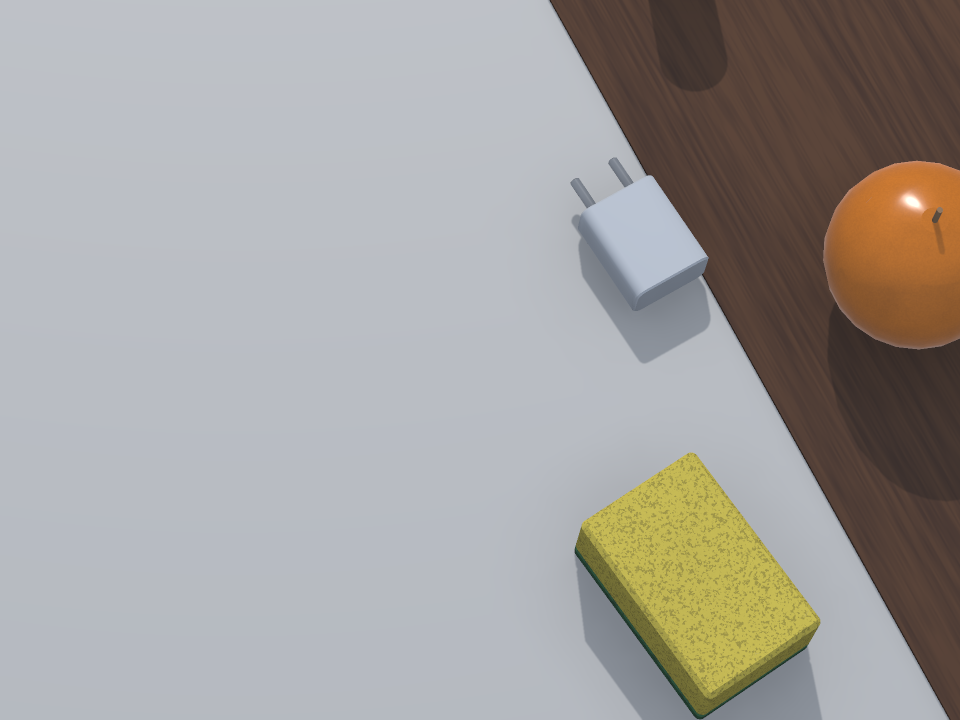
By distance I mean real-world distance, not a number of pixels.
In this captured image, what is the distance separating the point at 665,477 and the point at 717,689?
3.50 inches

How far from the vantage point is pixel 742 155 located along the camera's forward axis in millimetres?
1333

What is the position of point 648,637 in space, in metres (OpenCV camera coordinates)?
(0.067, 0.110, 1.237)

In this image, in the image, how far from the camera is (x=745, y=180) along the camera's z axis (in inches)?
52.31

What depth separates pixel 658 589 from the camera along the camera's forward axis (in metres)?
1.23

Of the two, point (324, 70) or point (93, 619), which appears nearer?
point (93, 619)

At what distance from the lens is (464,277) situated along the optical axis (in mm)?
1306

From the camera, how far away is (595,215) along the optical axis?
4.251 ft

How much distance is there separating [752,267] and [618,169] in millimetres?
70

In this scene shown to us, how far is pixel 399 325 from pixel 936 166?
0.757ft

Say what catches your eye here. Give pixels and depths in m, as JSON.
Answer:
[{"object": "plug", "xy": [640, 239], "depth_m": 1.293}]

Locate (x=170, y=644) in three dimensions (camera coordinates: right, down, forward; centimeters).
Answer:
(-12.3, 11.3, 124.1)

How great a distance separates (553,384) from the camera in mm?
1291

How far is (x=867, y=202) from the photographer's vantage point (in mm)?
1260

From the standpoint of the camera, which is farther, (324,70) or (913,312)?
(324,70)

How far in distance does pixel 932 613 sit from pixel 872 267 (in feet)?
0.47

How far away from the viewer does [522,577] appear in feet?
4.13
